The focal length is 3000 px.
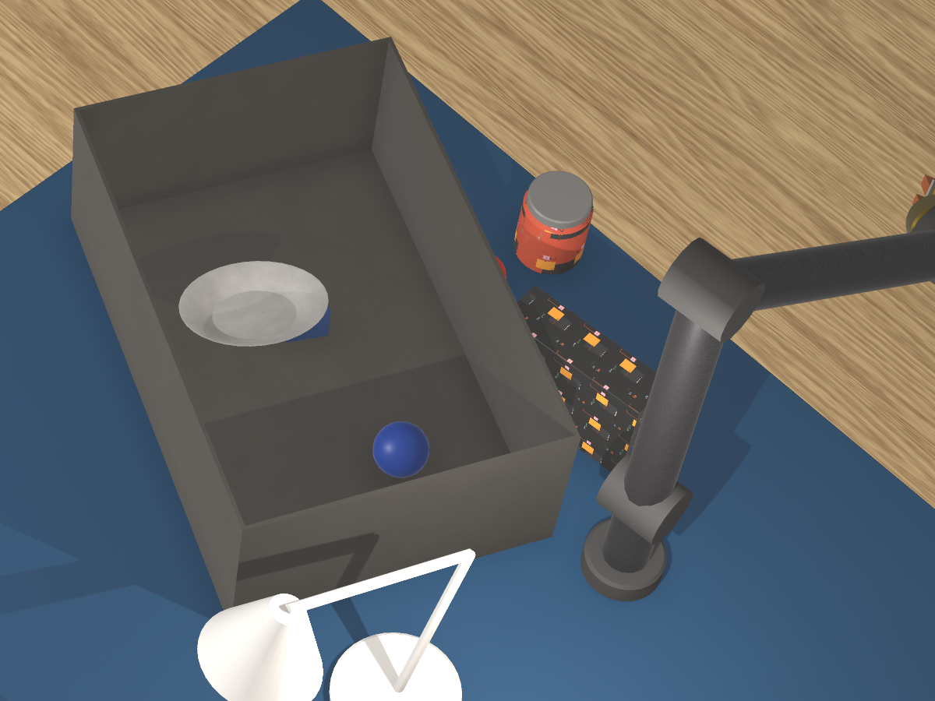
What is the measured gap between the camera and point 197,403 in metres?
3.566

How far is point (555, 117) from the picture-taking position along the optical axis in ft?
15.415

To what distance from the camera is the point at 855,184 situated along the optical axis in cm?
469.7

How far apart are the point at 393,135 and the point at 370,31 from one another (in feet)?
3.501

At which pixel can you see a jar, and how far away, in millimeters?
[554,223], 3649 millimeters

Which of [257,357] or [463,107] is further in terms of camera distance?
[463,107]

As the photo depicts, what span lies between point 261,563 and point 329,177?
65.5 cm

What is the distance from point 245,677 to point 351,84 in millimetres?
918

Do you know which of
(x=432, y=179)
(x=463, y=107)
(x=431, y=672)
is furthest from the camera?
(x=463, y=107)

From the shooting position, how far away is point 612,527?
135.02 inches

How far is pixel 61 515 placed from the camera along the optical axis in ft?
11.359

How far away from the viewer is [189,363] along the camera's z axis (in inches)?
141.60

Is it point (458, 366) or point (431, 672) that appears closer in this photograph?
point (431, 672)

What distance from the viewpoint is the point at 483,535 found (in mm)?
3457

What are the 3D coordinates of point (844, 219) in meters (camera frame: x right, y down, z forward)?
(0.585, -0.204, 4.657)

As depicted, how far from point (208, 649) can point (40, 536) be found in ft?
1.469

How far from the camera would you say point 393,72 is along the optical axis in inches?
143.47

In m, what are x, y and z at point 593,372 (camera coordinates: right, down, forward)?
(0.147, 0.026, 3.491)
